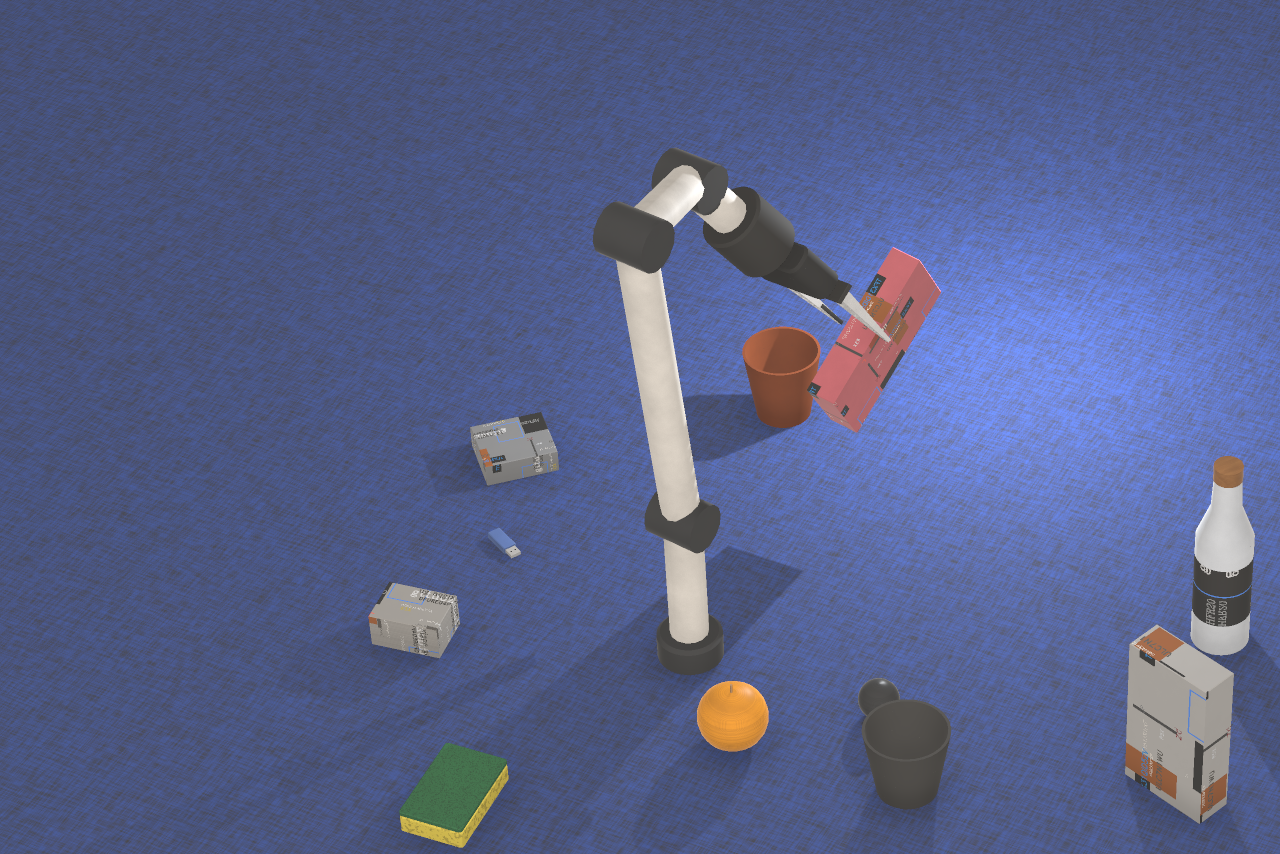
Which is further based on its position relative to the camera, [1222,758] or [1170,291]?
[1170,291]

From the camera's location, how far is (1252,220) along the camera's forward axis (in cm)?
461.8

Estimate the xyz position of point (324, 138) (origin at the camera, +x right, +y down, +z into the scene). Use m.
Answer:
(-0.391, -0.358, 4.852)

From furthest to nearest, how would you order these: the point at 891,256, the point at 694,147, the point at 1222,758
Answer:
the point at 694,147
the point at 891,256
the point at 1222,758

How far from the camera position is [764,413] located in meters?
4.36

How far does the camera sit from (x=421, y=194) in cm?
474.9

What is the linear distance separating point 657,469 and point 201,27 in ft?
4.64

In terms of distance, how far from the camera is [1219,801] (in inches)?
152.19

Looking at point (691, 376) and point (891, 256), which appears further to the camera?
point (691, 376)

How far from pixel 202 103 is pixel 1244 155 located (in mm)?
1298

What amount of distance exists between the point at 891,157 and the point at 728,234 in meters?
0.83

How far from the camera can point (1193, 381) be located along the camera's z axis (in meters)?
4.39

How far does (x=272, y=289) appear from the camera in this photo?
4618mm

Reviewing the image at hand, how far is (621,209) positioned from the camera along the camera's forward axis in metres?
3.69

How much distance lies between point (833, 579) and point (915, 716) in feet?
0.97

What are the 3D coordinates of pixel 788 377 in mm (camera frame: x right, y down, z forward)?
(163, -54, 4307)

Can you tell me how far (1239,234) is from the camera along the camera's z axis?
15.086ft
